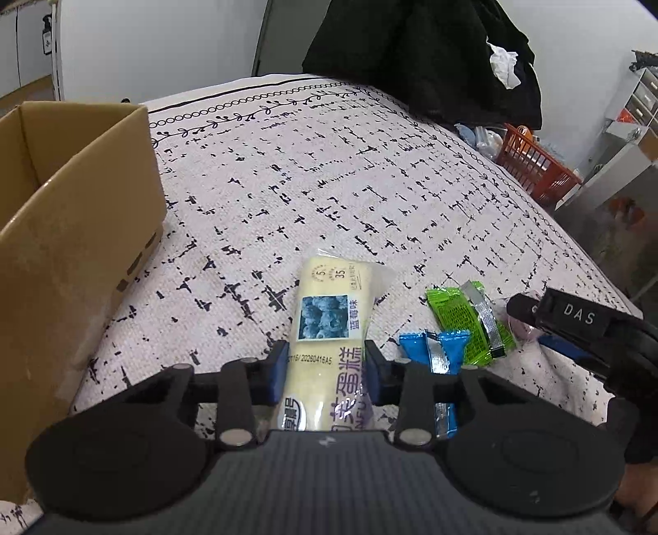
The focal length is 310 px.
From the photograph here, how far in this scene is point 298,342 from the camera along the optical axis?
0.468 ft

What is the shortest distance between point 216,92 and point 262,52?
120.9 cm

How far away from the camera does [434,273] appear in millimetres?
227

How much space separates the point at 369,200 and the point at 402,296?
0.098m

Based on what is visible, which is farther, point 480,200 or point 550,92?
point 550,92

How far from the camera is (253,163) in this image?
10.10 inches

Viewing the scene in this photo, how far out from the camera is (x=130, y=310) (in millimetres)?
156

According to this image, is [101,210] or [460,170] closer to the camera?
[101,210]

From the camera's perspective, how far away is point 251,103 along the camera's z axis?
0.327 metres

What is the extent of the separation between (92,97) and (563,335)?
1425mm

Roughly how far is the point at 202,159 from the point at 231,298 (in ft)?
0.486

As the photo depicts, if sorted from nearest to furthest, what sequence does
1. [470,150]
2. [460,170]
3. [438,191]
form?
[438,191]
[460,170]
[470,150]

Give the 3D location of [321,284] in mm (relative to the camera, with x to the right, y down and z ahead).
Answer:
(-3, 6, 165)

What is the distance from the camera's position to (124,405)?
62 mm

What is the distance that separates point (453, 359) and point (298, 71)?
4.361ft

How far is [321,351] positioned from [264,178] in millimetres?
168

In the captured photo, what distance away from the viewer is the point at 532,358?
195 mm

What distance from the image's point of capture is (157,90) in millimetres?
988

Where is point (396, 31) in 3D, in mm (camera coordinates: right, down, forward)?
(105, -361, 339)

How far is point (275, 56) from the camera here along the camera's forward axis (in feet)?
3.753

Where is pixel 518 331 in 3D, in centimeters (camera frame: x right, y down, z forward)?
(14.6, 4.3, 19.6)

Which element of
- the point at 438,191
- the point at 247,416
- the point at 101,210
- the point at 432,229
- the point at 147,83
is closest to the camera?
the point at 247,416
